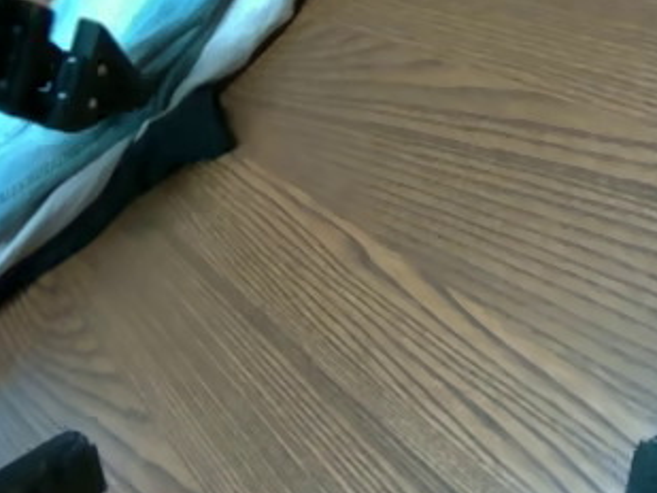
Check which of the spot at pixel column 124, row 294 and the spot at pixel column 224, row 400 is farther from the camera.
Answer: spot at pixel column 124, row 294
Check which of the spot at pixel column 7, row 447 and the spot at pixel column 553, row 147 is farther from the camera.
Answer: spot at pixel column 7, row 447
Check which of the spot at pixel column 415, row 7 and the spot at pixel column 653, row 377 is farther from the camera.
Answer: spot at pixel column 415, row 7
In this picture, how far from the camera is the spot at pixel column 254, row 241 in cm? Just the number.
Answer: 44.7
